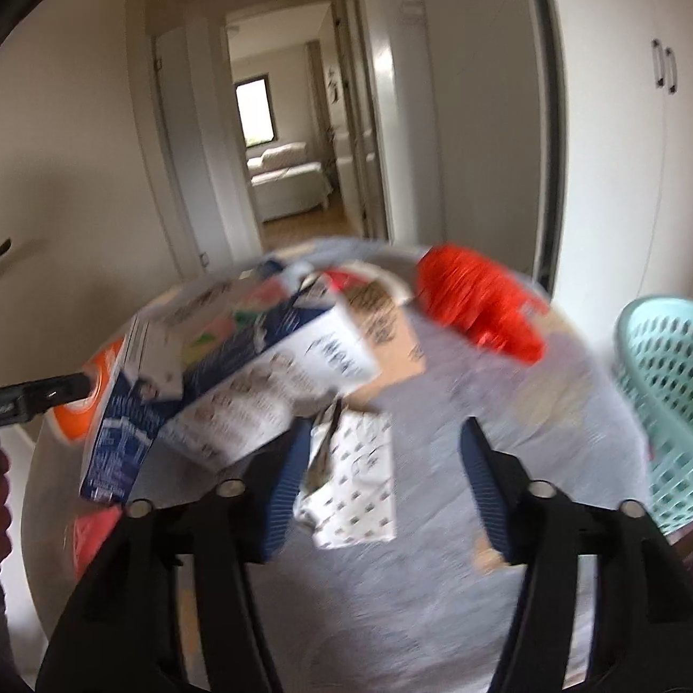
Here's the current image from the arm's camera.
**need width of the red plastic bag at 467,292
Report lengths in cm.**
6.0 cm wide.

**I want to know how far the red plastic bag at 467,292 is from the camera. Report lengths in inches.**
Looks like 9.0 in.

